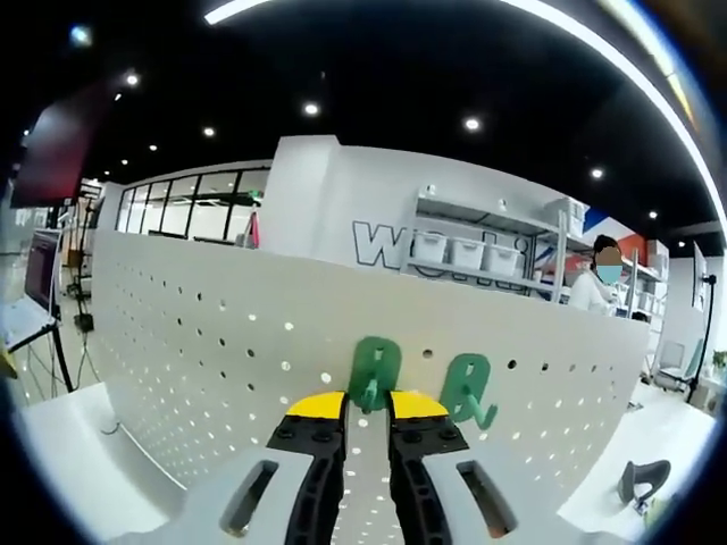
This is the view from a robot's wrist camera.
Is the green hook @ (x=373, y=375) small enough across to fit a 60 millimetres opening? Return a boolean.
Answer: true
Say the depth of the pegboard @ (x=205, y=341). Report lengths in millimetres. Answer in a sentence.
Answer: From the lens, the pegboard @ (x=205, y=341) is about 142 millimetres away.
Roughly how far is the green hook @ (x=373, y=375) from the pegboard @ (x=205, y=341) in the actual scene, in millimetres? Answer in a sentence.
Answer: The distance from the green hook @ (x=373, y=375) to the pegboard @ (x=205, y=341) is 123 millimetres.
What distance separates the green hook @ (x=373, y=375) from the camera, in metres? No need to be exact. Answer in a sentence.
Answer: The depth of the green hook @ (x=373, y=375) is 0.12 metres.
